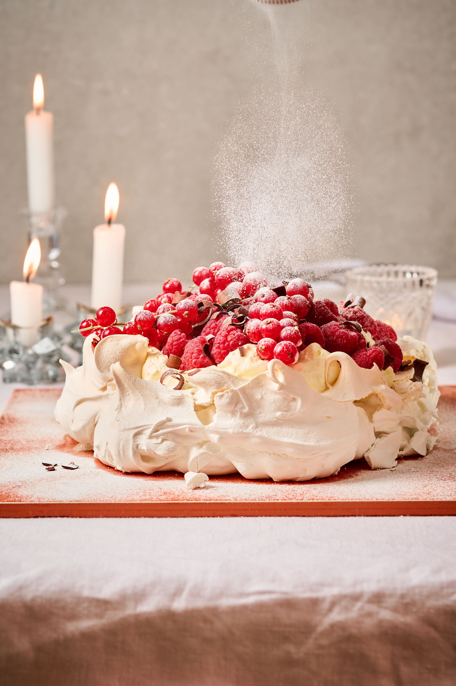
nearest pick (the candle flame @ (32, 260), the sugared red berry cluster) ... sugared red berry cluster
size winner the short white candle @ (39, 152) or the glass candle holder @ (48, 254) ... short white candle
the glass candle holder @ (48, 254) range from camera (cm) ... 98.0
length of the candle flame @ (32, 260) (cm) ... 3.5
